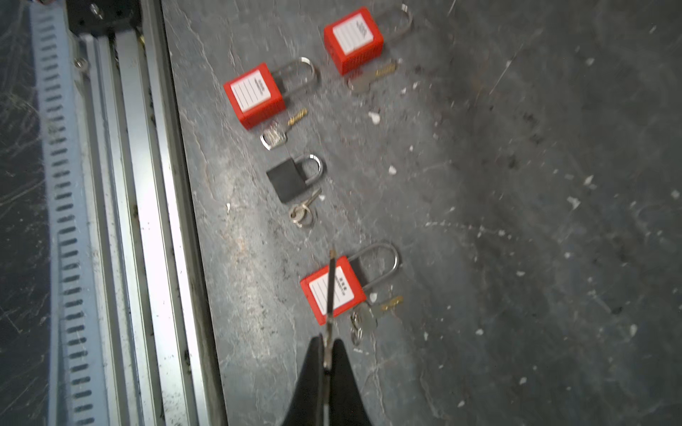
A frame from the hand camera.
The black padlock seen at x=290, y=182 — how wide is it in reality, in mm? Something like 32 mm.
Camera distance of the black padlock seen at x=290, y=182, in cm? 21.9 cm or so.
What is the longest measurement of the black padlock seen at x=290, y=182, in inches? It's 2.0 in long.
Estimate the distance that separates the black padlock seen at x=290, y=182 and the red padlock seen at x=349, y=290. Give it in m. My estimate is 0.103 m.
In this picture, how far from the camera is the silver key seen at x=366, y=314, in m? It's about 0.214 m away.
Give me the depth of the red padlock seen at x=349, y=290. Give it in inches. I'd say 7.9 in.
